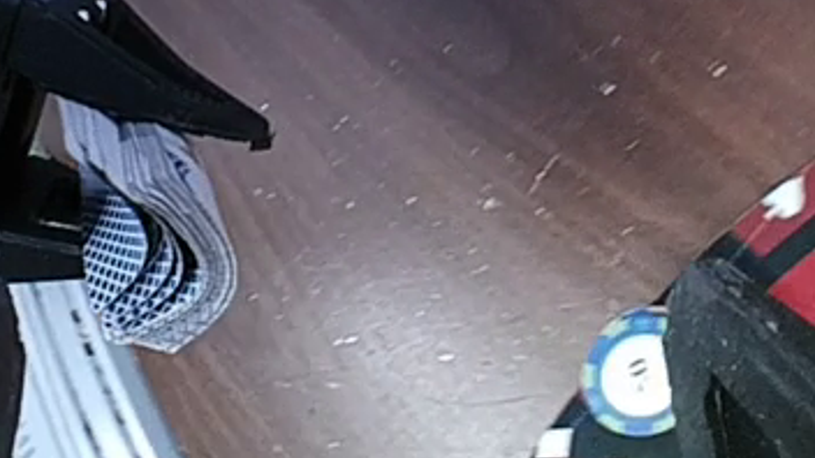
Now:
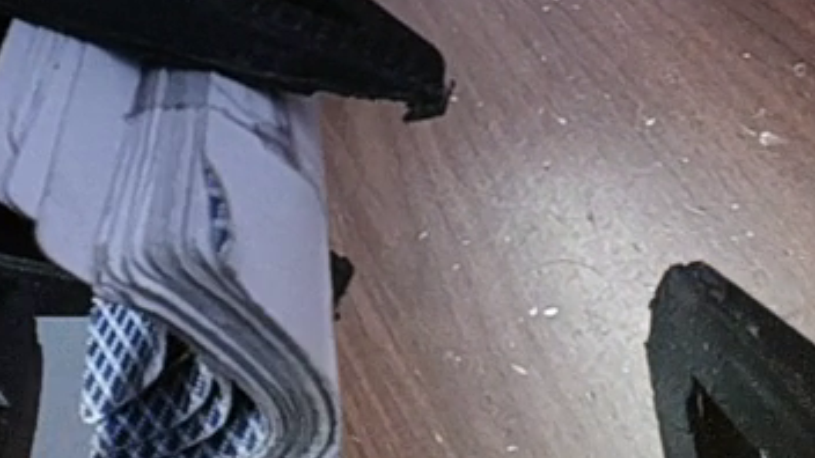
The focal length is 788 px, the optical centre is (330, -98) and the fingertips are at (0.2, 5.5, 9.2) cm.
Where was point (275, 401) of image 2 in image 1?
[206, 259]
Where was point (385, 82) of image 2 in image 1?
[240, 130]
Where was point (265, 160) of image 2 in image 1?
[188, 157]
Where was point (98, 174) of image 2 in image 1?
[116, 164]
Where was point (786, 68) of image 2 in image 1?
[501, 157]
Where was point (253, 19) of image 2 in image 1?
[174, 96]
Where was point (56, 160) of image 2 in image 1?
[101, 153]
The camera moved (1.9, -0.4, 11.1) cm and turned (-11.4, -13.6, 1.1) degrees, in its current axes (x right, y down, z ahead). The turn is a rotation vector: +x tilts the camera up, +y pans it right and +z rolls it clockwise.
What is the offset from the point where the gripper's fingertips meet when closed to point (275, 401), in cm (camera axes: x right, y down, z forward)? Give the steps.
In image 1: (206, 259)
Lens distortion: large, but it mostly cancels out here
Without the rotation = (206, 259) rotated by (11.4, 13.6, -1.1) degrees = (402, 81)
Shift in y = 81 - 401 = -320 px
Pixels from centre = 81 - (-98) = 179 px
Depth = (focal length * move down - pixels from centre * move ahead) / shift = (788 * (-0.4) - 179 * 11.1) / (-320) = (-315.2 - 1986.9) / (-320) = -2302.1 / (-320) = 7.2 cm
Right of the camera ≈ -0.6 cm
Down from the camera ≈ 5.3 cm
From the fingertips = (right, down, depth) - fingertips = (-0.6, 5.3, 7.2) - (0.2, 5.5, 9.2) = (-0.8, -0.2, -2.0) cm
Between the fingers? yes
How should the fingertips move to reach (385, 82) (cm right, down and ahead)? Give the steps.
In image 1: (240, 130)
Lens distortion: too large to triangulate
Depth ≈ 11.2 cm
Right of the camera = (x - centre x) * depth / focal length = (385 - 330) * 11.2 / 788 = 0.8 cm
Down from the camera = (y - centre y) * depth / focal length = (82 - (-98)) * 11.2 / 788 = 2.6 cm
From the fingertips = (right, down, depth) - fingertips = (0.8, 2.6, 11.2) - (0.2, 5.5, 9.2) = (0.6, -2.9, 2.0) cm
Between the fingers? no
